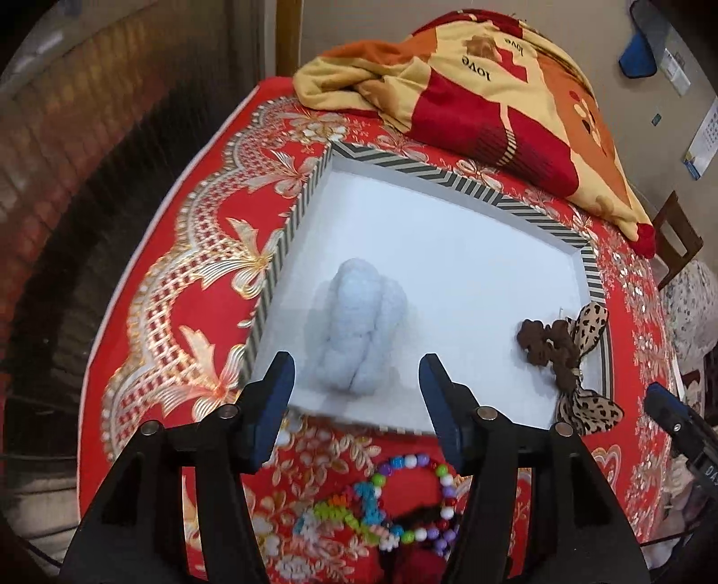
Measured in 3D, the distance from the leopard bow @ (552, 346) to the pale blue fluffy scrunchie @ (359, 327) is 17.9 centimetres.
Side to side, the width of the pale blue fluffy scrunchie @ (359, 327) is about 4.1 centimetres.
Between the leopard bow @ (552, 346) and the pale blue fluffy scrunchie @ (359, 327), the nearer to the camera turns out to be the pale blue fluffy scrunchie.
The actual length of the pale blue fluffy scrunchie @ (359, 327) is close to 7.6 centimetres.
